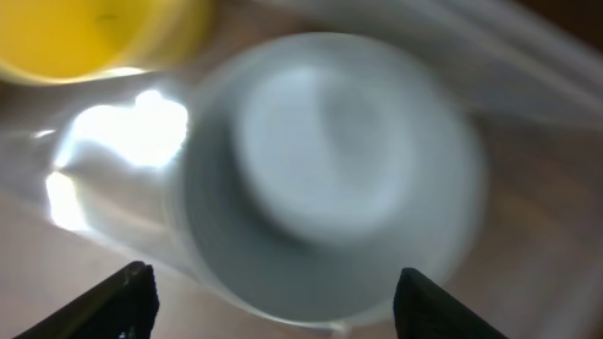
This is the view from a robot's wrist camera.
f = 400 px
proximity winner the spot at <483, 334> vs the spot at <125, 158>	spot at <483, 334>
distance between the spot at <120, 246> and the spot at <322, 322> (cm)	12
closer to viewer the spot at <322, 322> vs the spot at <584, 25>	spot at <322, 322>
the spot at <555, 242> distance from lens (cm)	23
